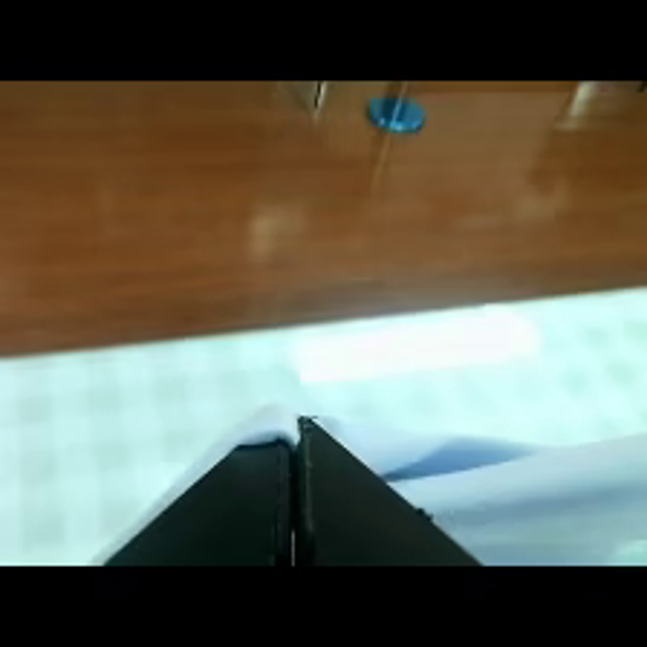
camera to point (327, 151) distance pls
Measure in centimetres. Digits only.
118
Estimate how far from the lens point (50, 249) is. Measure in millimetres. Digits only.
943
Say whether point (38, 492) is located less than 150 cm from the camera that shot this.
yes
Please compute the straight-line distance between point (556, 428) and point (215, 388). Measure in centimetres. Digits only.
43
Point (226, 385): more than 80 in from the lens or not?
no
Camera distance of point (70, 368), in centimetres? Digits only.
83
